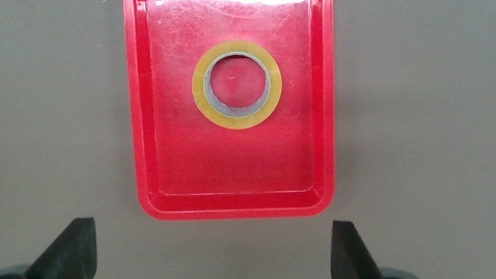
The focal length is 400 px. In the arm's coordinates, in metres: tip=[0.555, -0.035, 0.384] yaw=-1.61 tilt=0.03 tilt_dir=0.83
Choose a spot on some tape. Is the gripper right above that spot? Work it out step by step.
Tape: at (237, 85)
Going straight down, the gripper lands at: (239, 100)
Error right in the picture ≈ -0.004 m
Error up in the picture ≈ 0.020 m
Picture right, in the arm's axes = (cos(yaw), sin(yaw)) = (cos(-1.61), sin(-1.61)) = (-0.039, -0.999)
Picture up, in the arm's axes = (-sin(yaw), cos(yaw)) = (0.999, -0.039)
Move = error right * picture right + error up * picture up = -0.004 * (-0.039, -0.999) + 0.020 * (0.999, -0.039) = (0.020, 0.003) m
New position = tip + move = (0.555, -0.035) + (0.020, 0.003) = (0.575, -0.032) m
Length of the move = sqrt(0.020^2 + 0.003^2) = 0.02022 m
Lined up (within 0.02 m)? 0.02022 >= 0.02, so no
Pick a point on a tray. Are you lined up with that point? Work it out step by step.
Tray: at (141, 93)
Going straight down, the gripper lands at: (239, 100)
Error right in the picture ≈ -0.128 m
Error up in the picture ≈ 0.013 m
Picture right, in the arm's axes = (cos(yaw), sin(yaw)) = (cos(-1.61), sin(-1.61)) = (-0.039, -0.999)
Picture up, in the arm's axes = (-sin(yaw), cos(yaw)) = (0.999, -0.039)
Move = error right * picture right + error up * picture up = -0.128 * (-0.039, -0.999) + 0.013 * (0.999, -0.039) = (0.018, 0.127) m
New position = tip + move = (0.555, -0.035) + (0.018, 0.127) = (0.573, 0.092) m
Length of the move = sqrt(0.018^2 + 0.127^2) = 0.128 m
Lined up (within 0.02 m)? 0.128 >= 0.02, so no
